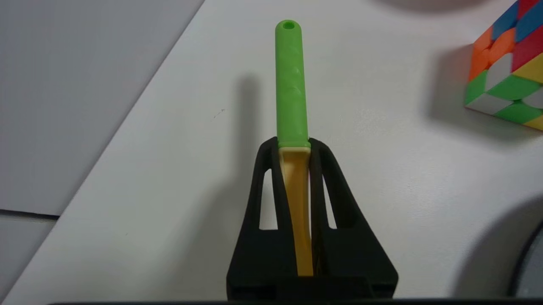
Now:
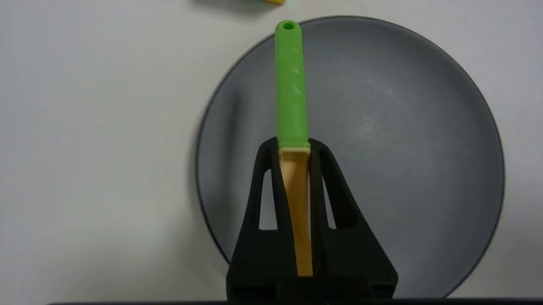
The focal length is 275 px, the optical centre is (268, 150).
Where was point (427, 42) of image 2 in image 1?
out of view
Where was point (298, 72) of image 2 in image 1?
moved
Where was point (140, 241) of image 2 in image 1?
out of view
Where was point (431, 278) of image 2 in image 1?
out of view
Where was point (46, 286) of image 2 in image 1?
out of view
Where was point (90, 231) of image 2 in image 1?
out of view
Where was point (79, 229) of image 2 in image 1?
out of view
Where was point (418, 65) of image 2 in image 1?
out of view
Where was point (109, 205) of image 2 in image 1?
out of view
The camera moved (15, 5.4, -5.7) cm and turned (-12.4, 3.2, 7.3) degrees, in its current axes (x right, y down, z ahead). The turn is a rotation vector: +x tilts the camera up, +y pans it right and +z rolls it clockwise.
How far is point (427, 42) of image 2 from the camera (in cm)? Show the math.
Same point in image 1: out of view, so can't triangulate
Estimated depth ≈ 20.8 cm
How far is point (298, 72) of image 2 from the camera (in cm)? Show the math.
Same point in image 1: it moved, so can't triangulate
Estimated depth ≈ 12.6 cm
